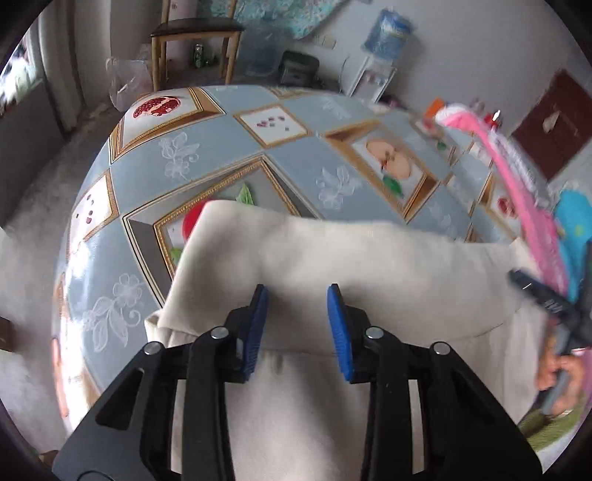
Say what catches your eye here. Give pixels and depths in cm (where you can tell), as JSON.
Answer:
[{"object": "table", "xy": [229, 147], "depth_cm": 19.6}, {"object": "large cream garment", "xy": [333, 259], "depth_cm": 14.0}, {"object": "wooden chair", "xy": [195, 33]}, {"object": "water dispenser", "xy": [374, 70]}, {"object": "plastic bag", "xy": [125, 81]}]

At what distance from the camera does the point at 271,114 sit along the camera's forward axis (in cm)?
23.8

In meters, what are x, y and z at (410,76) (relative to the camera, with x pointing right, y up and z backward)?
(0.909, 1.286, -1.340)

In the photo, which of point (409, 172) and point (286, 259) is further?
point (409, 172)

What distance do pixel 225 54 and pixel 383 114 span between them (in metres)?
1.22

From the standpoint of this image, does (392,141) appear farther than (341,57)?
No

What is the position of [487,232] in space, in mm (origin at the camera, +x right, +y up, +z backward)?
(304, 5, -271)

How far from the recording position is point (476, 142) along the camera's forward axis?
1.270 ft

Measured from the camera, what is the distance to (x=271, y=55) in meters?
1.11

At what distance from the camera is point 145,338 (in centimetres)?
10.6

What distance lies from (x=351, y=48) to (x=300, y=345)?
1.82 m

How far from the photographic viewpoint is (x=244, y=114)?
227 millimetres

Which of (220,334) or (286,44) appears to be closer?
(220,334)

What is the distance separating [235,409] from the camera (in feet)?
0.28

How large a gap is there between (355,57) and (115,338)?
1.82 m

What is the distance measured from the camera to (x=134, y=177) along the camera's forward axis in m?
0.15

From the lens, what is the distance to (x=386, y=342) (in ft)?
0.23

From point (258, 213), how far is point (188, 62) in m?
1.58
